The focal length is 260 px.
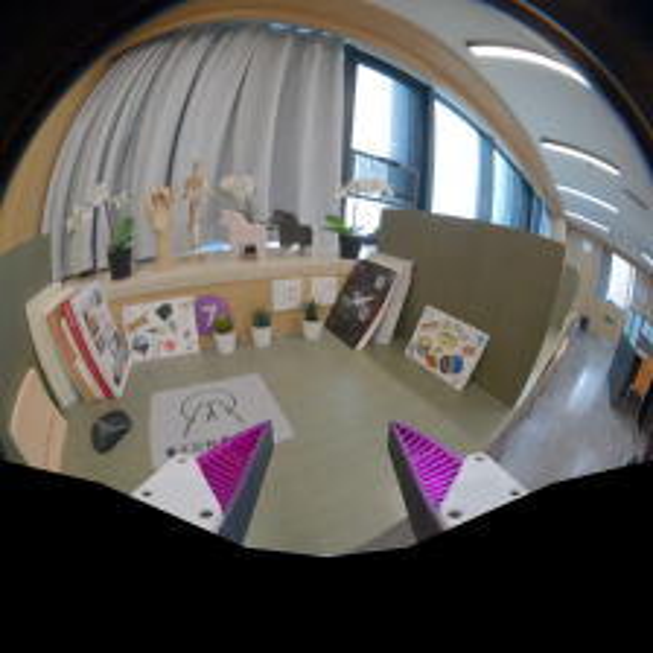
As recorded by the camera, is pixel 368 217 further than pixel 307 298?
Yes

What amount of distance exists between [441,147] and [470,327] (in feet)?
5.44

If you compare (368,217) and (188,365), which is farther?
(368,217)

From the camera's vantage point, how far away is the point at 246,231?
658mm

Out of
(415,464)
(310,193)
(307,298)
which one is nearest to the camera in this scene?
(415,464)

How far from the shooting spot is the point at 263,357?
2.054ft

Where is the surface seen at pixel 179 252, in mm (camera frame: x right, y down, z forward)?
(-534, -266, 783)

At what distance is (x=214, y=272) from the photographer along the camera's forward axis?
0.58 m

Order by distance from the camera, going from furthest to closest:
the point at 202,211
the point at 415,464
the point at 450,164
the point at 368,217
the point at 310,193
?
the point at 450,164 > the point at 368,217 > the point at 310,193 > the point at 202,211 > the point at 415,464

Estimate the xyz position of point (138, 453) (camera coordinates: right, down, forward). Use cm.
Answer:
(-31.9, 21.6, 29.5)

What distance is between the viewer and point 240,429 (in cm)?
39.7

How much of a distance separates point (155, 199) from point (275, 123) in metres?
0.65

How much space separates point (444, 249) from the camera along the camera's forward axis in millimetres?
576

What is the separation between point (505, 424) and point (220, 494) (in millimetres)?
565

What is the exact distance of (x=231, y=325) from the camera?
617 mm

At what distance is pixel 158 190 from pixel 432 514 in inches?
28.74

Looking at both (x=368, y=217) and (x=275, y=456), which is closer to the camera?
(x=275, y=456)

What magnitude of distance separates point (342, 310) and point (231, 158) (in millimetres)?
742

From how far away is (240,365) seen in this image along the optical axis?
58.1 centimetres

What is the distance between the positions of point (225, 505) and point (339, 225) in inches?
31.76

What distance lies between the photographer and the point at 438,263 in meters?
0.60

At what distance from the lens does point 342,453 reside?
375 millimetres

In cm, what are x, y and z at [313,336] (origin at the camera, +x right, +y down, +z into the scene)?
(-3.9, 3.1, 72.9)
